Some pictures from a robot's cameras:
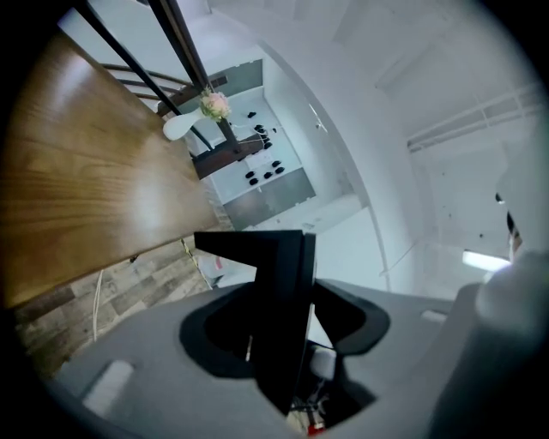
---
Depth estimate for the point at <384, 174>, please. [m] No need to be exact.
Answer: 1.6
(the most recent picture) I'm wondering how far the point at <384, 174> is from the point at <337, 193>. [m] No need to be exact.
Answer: 2.4
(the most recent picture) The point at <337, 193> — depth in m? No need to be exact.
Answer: 4.0
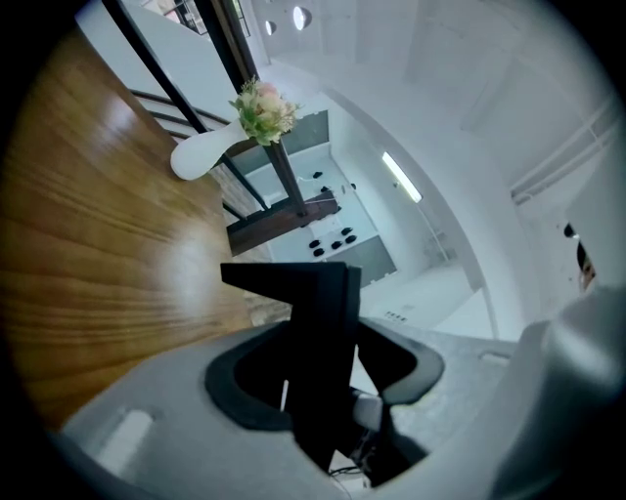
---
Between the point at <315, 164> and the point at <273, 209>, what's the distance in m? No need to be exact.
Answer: 3.8
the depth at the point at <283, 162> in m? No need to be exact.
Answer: 0.7
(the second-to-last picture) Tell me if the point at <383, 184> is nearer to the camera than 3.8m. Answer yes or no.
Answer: Yes
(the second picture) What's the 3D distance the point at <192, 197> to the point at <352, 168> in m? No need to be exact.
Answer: 4.4
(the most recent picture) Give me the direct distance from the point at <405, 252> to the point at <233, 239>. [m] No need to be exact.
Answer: 3.7
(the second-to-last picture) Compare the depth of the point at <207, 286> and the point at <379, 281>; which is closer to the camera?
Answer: point at <207, 286>
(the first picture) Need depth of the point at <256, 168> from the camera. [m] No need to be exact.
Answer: 3.7
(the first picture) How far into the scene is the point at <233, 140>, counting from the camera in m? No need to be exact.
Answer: 1.2
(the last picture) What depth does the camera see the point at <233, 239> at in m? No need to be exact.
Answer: 1.3
